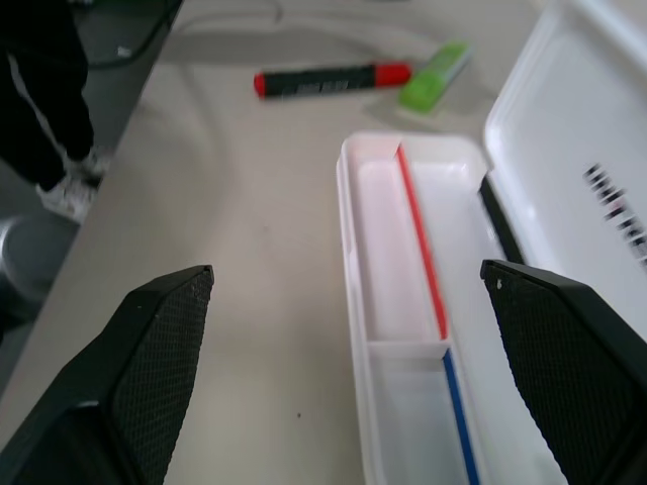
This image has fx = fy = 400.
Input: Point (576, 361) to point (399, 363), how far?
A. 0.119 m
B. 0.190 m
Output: A. 0.119 m
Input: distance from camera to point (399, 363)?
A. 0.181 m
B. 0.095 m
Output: A. 0.181 m
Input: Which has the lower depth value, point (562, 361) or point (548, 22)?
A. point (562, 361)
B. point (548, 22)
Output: A. point (562, 361)
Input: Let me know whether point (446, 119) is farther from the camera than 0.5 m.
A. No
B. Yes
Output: A. No
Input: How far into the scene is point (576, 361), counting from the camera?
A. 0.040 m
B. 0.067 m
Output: B. 0.067 m
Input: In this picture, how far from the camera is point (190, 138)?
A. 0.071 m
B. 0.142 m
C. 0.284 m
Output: C. 0.284 m
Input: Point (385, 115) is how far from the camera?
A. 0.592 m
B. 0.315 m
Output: B. 0.315 m
